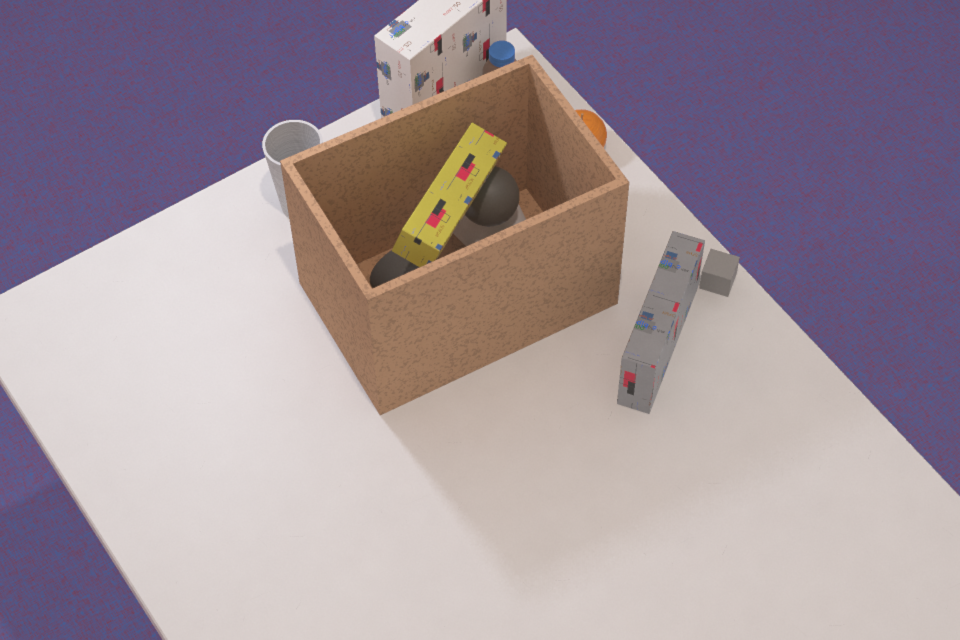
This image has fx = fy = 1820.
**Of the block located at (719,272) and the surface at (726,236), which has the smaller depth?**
the block located at (719,272)

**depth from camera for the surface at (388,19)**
3.42 m

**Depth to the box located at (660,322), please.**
1.91 m

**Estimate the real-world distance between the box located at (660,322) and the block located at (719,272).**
0.14 m

